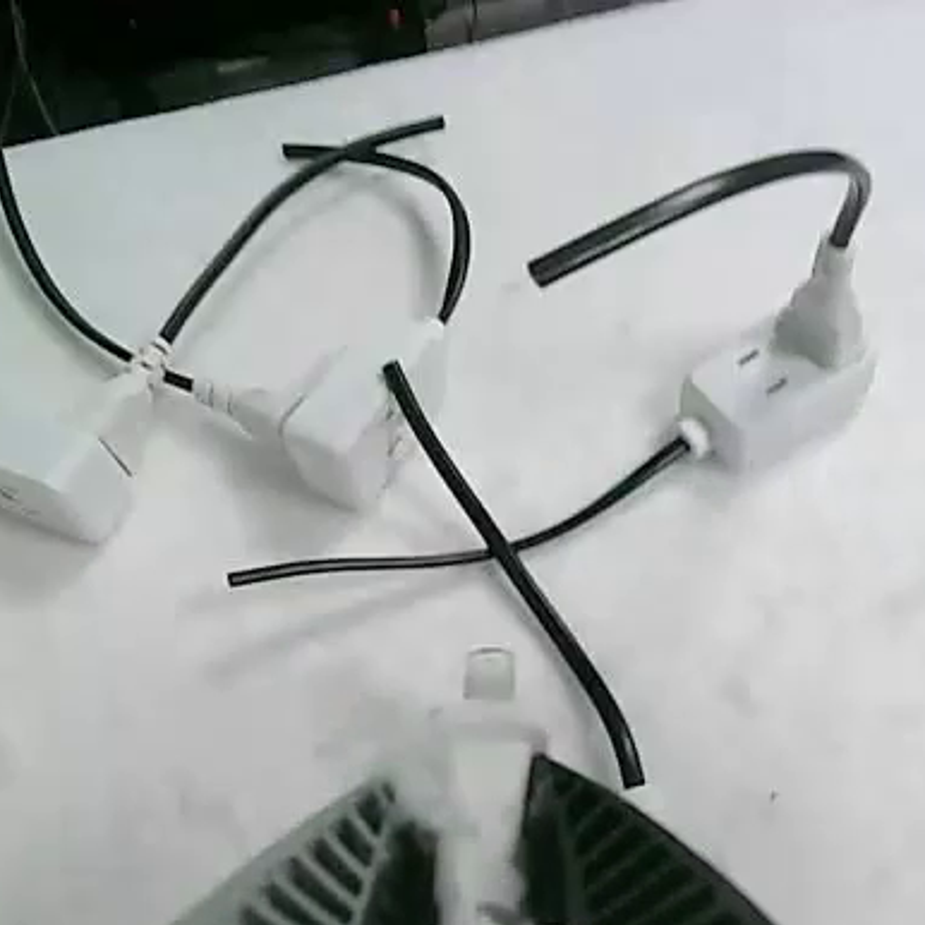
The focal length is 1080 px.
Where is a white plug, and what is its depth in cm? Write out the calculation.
Pixel: (789, 384)
Opposite edges: (712, 452), (857, 310)
Size in the image = √((857 − 712)² + (452 − 310)²) = 203 px
True size ≈ 4.7 cm
Distance from the camera = focal length × true size ÷ size in the image = 1080 × 4.7 ÷ 203 = 25.0 cm
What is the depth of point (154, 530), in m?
0.270
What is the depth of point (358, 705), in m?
0.251
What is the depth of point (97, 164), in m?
0.324
